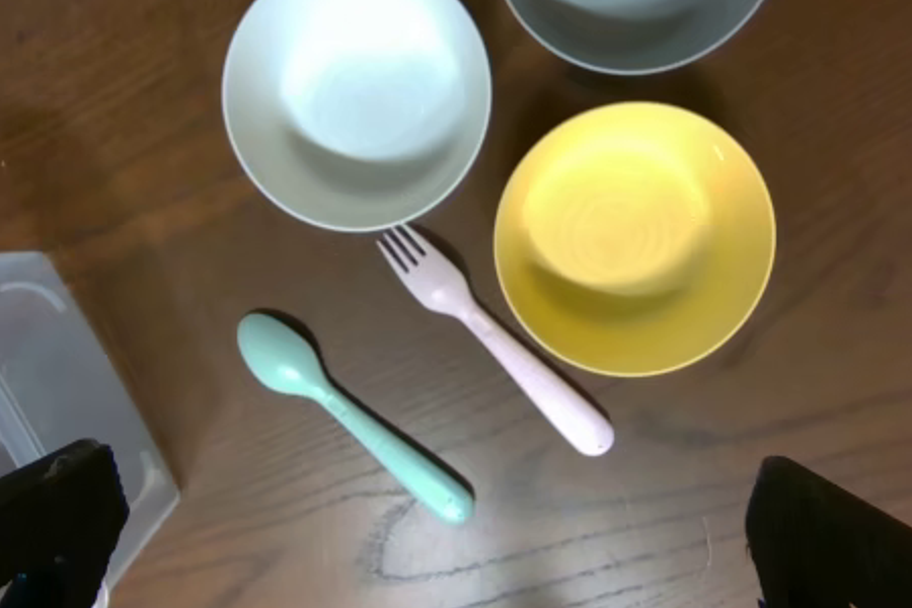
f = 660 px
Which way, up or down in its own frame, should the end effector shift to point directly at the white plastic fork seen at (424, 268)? Down.
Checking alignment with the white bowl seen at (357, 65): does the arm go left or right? Left.
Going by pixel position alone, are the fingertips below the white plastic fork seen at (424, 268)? Yes.
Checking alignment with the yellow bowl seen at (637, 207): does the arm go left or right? Right.
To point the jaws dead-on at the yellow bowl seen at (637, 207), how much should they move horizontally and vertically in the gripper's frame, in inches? Right: 4.0in, down: 1.5in.
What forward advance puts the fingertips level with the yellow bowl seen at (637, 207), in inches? ~9.2in.
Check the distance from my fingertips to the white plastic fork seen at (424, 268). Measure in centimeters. ~24.0cm.
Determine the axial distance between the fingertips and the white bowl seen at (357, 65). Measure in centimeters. ~26.9cm.
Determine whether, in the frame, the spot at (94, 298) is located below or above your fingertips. Above.
